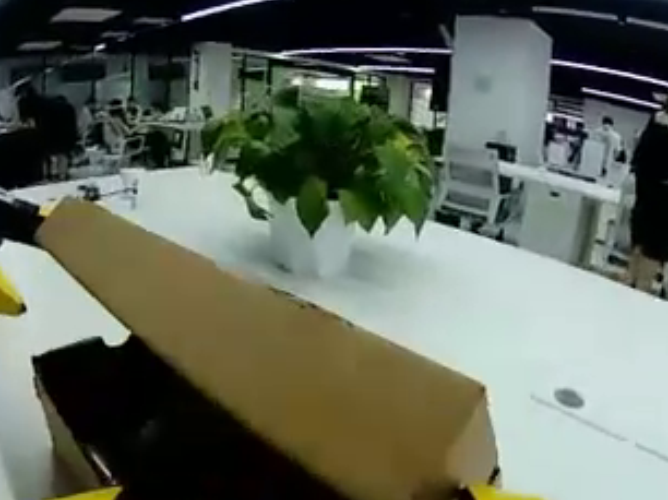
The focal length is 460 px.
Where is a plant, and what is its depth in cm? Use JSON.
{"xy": [308, 149], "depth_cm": 62.6}
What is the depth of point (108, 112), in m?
5.594
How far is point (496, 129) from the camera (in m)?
4.890
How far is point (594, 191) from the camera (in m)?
2.603
